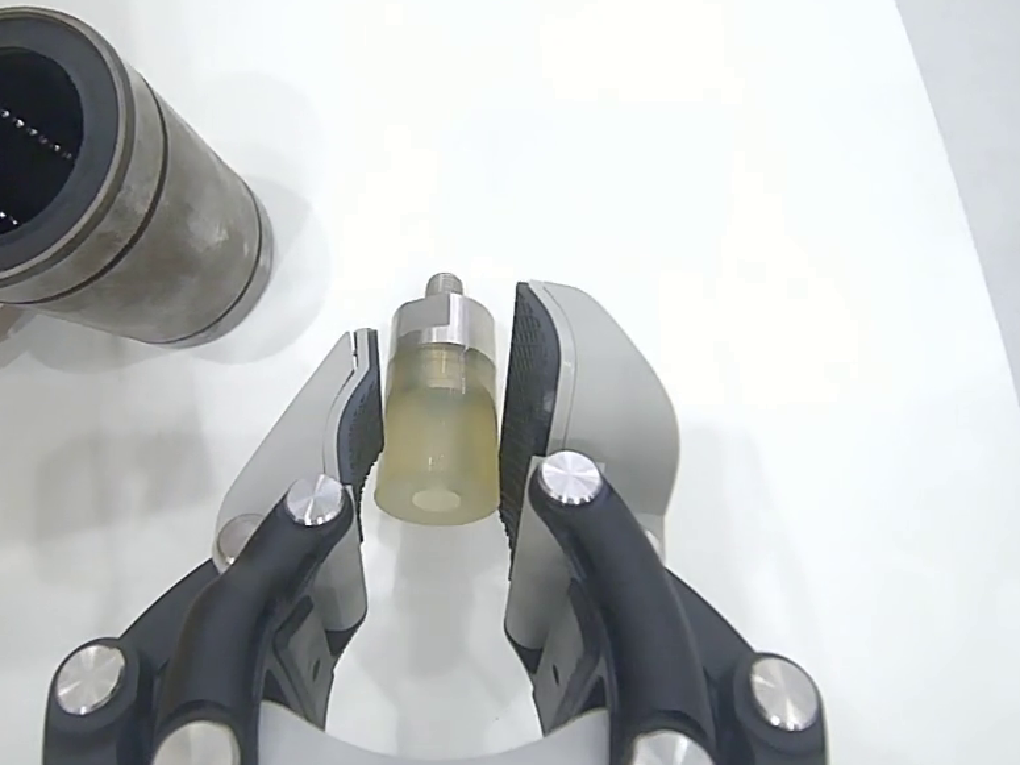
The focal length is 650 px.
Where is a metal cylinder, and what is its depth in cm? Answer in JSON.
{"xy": [25, 166], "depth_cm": 14.0}
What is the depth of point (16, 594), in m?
0.172
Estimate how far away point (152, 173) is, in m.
0.117
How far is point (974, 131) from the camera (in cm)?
77.6
